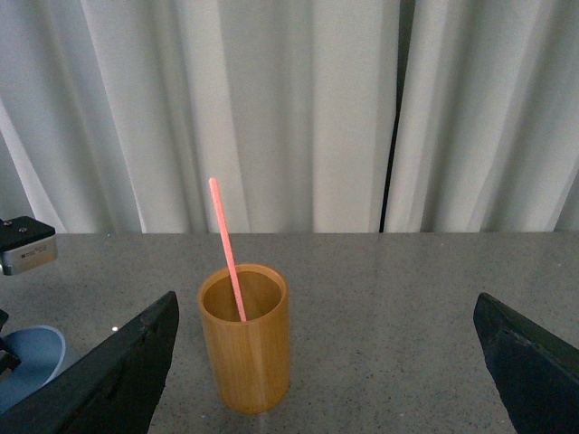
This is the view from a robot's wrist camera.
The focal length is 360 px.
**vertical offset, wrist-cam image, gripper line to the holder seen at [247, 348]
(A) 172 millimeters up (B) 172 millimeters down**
B

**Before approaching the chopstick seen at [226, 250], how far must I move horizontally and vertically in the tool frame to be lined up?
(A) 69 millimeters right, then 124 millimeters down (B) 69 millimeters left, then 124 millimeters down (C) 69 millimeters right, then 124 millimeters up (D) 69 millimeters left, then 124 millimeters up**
B

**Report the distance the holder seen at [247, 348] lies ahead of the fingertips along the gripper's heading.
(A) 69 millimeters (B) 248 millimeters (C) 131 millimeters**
C

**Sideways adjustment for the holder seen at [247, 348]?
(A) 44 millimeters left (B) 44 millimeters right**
A

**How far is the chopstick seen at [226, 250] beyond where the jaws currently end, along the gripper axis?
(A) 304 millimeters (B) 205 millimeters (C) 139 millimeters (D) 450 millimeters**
B

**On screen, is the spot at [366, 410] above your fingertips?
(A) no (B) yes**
A

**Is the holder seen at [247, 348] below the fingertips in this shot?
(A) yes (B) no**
A

